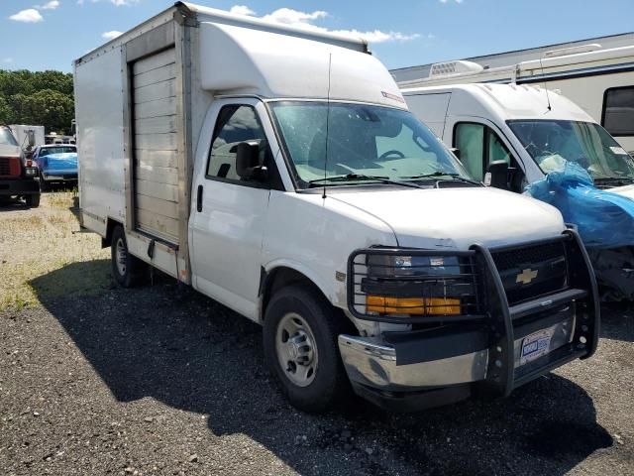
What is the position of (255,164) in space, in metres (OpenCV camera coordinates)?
(-0.45, -0.54, 4.02)

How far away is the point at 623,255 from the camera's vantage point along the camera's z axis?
17.8 feet

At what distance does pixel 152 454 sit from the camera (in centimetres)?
331

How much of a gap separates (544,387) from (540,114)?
4012 mm

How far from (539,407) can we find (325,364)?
1647 mm

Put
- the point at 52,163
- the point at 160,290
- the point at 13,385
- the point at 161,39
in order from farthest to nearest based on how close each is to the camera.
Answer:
the point at 52,163 > the point at 160,290 > the point at 161,39 > the point at 13,385

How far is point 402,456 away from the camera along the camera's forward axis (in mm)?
3291

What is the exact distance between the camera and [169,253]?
537cm

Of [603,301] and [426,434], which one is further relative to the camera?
[603,301]

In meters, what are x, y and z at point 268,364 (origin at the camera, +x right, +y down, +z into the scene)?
(-0.36, 0.94, 4.08)

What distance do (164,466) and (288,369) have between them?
1067mm

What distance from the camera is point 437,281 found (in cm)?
302

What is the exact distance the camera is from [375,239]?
308 cm

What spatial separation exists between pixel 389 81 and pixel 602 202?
241 centimetres

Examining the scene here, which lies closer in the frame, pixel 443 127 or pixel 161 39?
pixel 161 39

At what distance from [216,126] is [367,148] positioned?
4.46 ft

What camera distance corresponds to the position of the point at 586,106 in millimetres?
8570

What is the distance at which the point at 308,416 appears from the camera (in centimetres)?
372

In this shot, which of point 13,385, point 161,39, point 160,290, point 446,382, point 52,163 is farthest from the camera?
point 52,163

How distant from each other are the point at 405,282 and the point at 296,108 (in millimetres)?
1891

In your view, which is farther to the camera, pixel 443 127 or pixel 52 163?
pixel 52 163

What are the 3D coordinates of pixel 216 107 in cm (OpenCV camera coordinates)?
(-88, -114, 478)

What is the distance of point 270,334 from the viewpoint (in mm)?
3969
